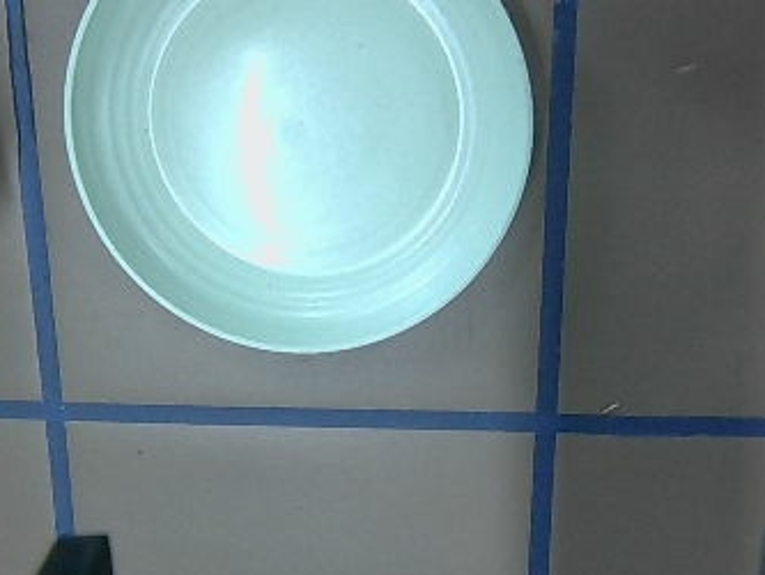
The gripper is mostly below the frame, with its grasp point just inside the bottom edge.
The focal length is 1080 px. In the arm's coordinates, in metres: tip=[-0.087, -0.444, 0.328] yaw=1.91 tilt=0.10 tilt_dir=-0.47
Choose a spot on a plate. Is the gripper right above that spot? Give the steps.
Plate: at (302, 109)
Spot straight below the gripper: (456, 178)
Gap right in the image ≈ -0.068 m
Gap up in the image ≈ 0.029 m
Image right, in the arm's axes = (cos(yaw), sin(yaw)) = (cos(1.91), sin(1.91)) = (-0.333, 0.943)
Image up, in the arm's axes = (-sin(yaw), cos(yaw)) = (-0.943, -0.333)
Move = gap right × image right + gap up × image up = -0.068 × (-0.333, 0.943) + 0.029 × (-0.943, -0.333) = (-0.005, -0.074) m
Target = tip + move = (-0.087, -0.444) + (-0.005, -0.074) = (-0.092, -0.518) m
Length of the move = √((-0.005)² + (-0.074)²) = 0.074 m
Lined up (within 0.02 m)? 0.074 ≥ 0.02, so no
